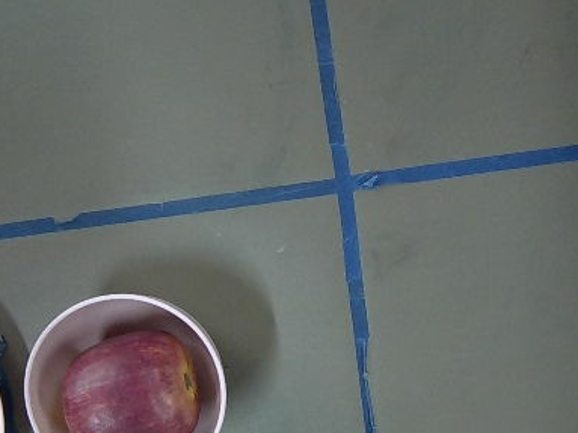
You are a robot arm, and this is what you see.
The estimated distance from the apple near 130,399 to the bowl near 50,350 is 6.5 cm.
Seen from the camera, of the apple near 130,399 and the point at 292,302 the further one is the point at 292,302.
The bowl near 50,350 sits 41.9 cm from the camera.
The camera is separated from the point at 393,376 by 44.8 cm.
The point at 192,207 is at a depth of 44.9 cm.
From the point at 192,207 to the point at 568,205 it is 23.6 cm.
